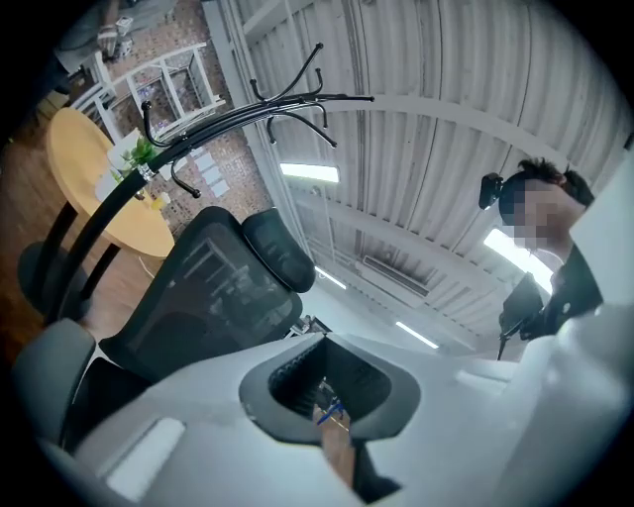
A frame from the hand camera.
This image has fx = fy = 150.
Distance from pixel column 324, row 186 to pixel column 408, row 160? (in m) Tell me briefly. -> About 1.54 m apart.
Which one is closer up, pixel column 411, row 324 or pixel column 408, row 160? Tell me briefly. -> It looks like pixel column 408, row 160 is nearer.
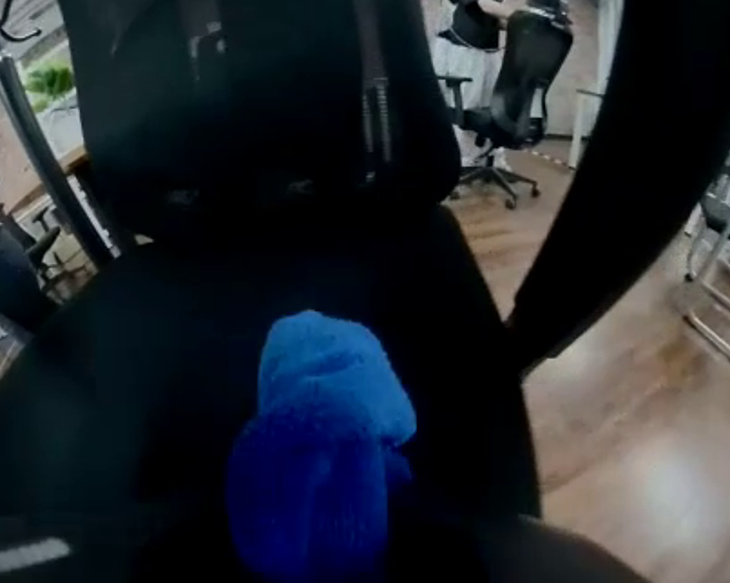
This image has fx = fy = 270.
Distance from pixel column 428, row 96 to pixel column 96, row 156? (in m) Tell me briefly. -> About 0.41 m apart.
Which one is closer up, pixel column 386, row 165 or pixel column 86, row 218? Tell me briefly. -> It looks like pixel column 386, row 165 is nearer.
